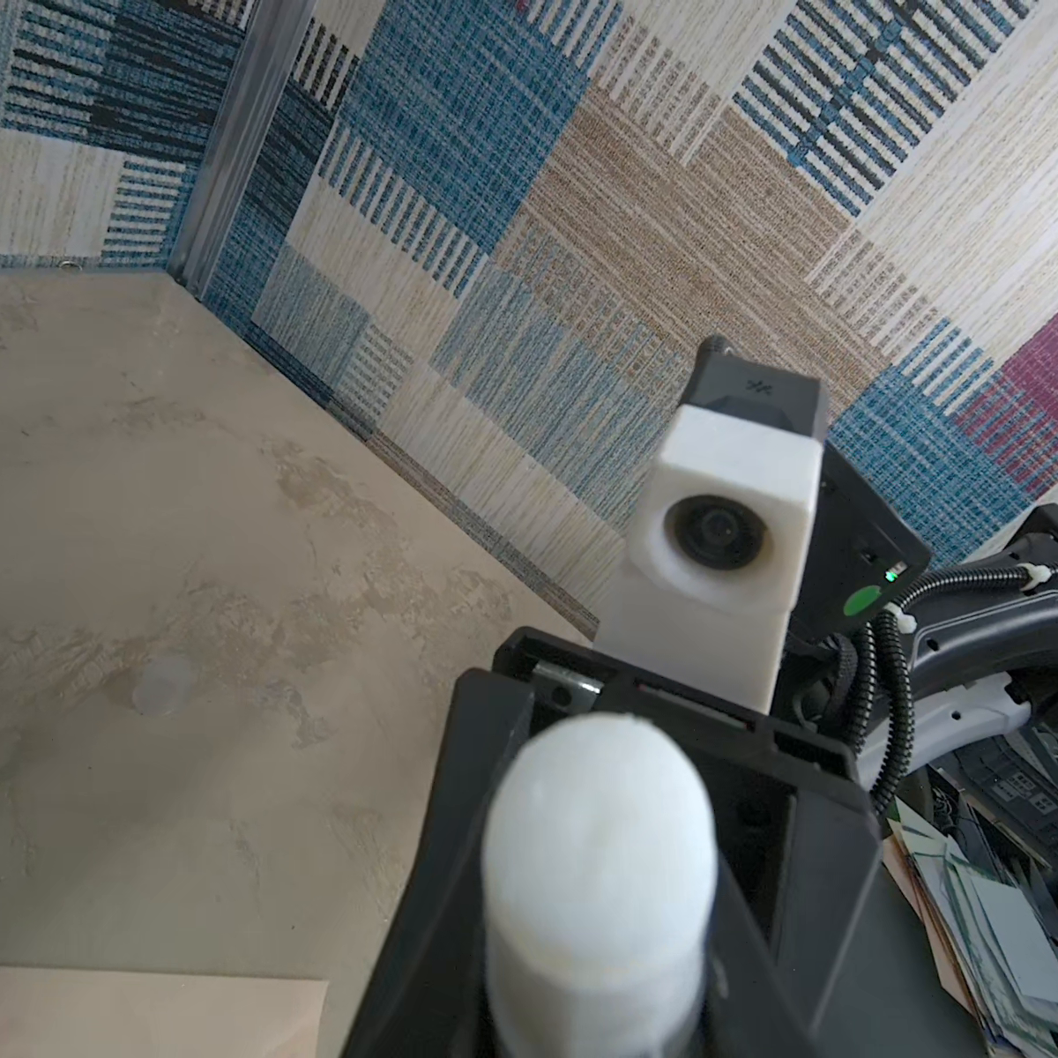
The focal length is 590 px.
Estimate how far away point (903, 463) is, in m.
0.638
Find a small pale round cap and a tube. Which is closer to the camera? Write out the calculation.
Small pale round cap: pixel (159, 686), depth ~ 38.0 cm
Tube: pixel (599, 880), depth ~ 5.3 cm
Comparison: 5.3 < 38.0
Closer: tube
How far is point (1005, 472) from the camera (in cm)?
62.1
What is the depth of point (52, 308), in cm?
53.8
